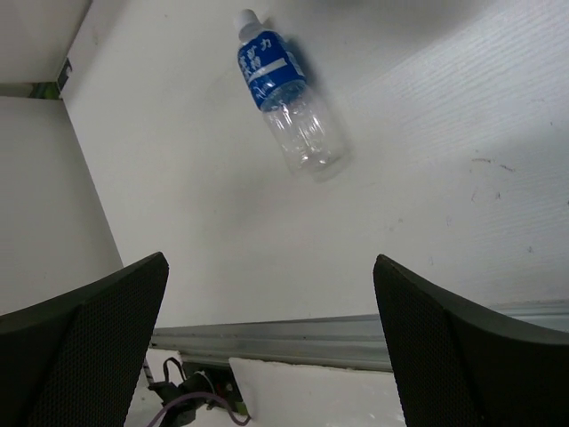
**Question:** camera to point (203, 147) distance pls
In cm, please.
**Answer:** 58.1 centimeters.

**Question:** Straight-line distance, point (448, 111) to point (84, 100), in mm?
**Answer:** 828 millimeters.

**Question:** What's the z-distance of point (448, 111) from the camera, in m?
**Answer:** 0.331 meters.

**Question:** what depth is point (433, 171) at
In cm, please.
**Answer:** 35.3 centimeters.

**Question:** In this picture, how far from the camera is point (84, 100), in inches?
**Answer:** 32.6 inches.

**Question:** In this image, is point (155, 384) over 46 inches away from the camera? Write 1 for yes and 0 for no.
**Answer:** 0

